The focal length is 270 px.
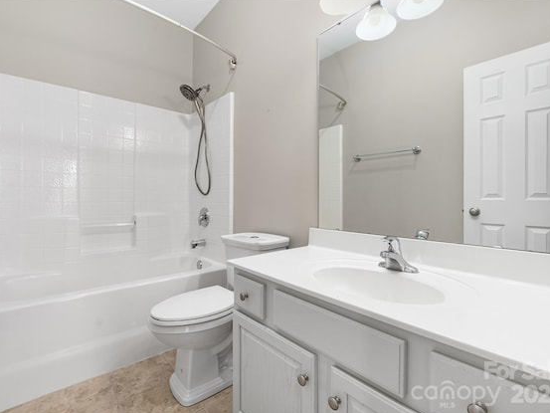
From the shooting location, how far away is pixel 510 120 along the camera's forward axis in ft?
2.93

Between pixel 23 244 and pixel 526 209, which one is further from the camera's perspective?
pixel 23 244

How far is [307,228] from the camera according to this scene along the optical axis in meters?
1.51

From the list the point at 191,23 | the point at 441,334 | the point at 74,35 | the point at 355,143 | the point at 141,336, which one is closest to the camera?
the point at 441,334

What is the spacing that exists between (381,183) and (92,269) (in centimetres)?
220

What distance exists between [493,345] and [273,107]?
1.56 metres

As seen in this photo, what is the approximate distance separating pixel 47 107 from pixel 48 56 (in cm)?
39

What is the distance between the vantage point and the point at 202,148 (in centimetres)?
242

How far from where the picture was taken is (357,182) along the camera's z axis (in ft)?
4.27

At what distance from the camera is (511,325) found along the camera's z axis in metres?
0.56

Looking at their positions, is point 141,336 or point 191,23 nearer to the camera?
point 141,336

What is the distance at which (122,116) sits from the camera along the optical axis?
226 centimetres

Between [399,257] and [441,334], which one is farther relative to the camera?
[399,257]

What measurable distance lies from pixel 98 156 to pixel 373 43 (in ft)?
6.95

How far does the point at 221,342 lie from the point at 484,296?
1256 mm

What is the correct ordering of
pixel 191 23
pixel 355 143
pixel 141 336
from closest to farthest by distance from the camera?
1. pixel 355 143
2. pixel 141 336
3. pixel 191 23

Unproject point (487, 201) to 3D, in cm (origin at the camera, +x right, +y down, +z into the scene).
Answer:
(73, -2, 94)

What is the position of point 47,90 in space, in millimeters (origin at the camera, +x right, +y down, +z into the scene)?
(-1676, -855, 1924)

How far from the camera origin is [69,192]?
2007 mm

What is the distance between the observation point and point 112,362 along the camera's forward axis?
61.7 inches

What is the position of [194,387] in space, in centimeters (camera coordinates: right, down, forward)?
(-42, 94, 138)

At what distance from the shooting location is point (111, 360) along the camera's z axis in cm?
156

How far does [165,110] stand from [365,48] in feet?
6.28
